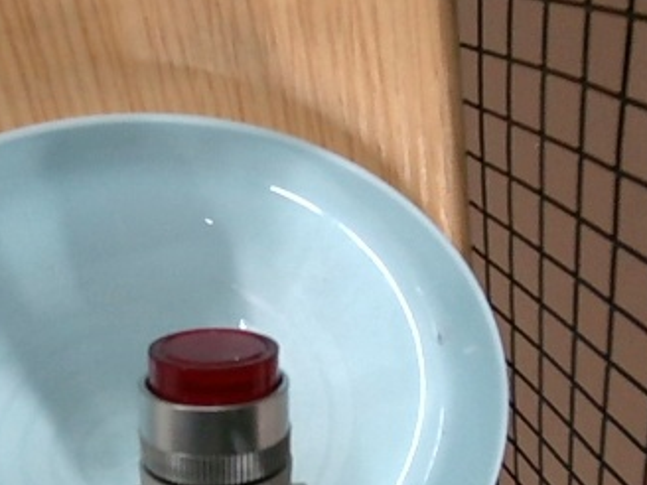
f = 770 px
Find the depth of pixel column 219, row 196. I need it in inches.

Its depth is about 6.7 inches.

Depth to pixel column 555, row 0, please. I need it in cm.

Close to 14.1 centimetres.

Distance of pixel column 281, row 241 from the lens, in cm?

I'd estimate 17.9 centimetres.

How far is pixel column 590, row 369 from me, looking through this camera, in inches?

Around 6.3 inches.

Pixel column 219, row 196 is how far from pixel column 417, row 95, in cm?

The distance is about 5.1 centimetres.

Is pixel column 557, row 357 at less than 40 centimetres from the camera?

Yes.

